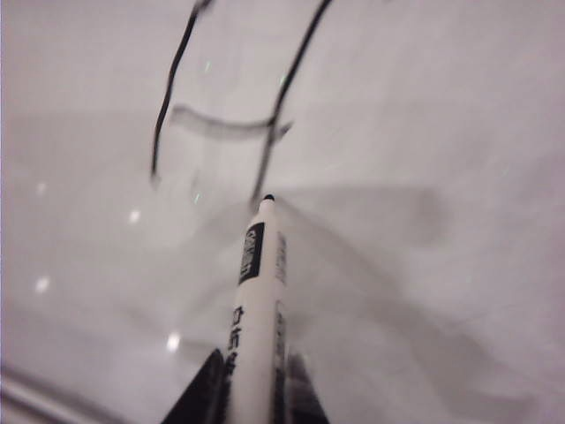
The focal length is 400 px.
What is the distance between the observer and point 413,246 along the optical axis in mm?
164

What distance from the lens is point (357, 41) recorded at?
13.6cm

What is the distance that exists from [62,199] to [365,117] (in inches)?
6.48

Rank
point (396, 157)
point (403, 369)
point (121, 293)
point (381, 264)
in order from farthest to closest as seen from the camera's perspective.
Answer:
point (121, 293), point (403, 369), point (381, 264), point (396, 157)

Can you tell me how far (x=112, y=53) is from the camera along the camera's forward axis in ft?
0.54

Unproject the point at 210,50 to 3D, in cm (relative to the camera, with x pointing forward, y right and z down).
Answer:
(15.3, -2.9, -6.1)

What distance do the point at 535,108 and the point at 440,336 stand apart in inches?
4.04

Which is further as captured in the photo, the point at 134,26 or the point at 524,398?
the point at 524,398

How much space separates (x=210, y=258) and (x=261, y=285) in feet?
0.30

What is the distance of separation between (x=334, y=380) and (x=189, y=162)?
13.5 cm

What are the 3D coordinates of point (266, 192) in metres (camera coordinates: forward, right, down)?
(0.174, -0.009, -0.008)

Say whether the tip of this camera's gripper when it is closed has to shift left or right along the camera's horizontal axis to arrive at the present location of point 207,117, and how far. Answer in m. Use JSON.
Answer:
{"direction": "left", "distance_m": 0.024}

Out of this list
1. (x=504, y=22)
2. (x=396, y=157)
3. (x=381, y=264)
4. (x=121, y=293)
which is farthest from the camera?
(x=121, y=293)

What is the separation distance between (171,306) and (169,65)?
0.429ft

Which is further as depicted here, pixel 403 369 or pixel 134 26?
pixel 403 369

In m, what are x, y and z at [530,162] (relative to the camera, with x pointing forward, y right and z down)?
(0.137, 0.082, -0.016)

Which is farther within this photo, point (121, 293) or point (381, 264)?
point (121, 293)

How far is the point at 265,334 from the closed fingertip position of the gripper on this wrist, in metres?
0.009

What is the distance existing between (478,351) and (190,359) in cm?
15.9

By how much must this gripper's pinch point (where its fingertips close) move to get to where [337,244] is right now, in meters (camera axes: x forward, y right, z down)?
(0.079, 0.031, -0.023)

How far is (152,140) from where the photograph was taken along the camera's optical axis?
7.07 inches

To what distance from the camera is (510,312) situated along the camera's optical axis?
164 mm

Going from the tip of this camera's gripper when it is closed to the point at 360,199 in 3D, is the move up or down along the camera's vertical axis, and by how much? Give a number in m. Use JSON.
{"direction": "up", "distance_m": 0.042}

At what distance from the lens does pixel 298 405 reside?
7.9cm

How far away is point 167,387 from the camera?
262 mm

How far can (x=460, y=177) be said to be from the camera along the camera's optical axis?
0.480 ft

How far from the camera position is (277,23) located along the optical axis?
0.463 feet
